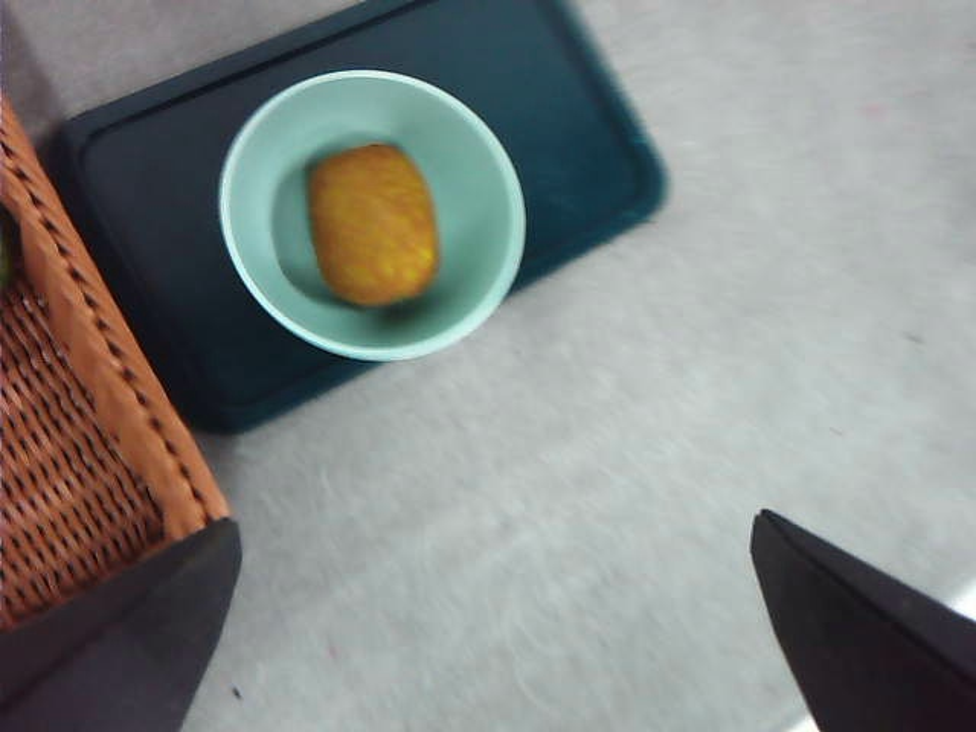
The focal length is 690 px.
What's smaller in real life, the teal-green bowl at <493, 206> or the orange-brown fruit? -> the orange-brown fruit
On the screen, to get to the teal-green bowl at <493, 206>, which vertical direction does the brown wicker basket at <92, 412> need to take? -> up
With respect to the plate at <595, 138>, is the brown wicker basket at <92, 412> on the right or the left as seen in the photo? -> left
Consider the teal-green bowl at <493, 206>. Is the brown wicker basket at <92, 412> to its right or its left in the image? -> left
Judging by the image, which way, down or up, should the brown wicker basket at <92, 412> go to reach the orange-brown fruit? -> up
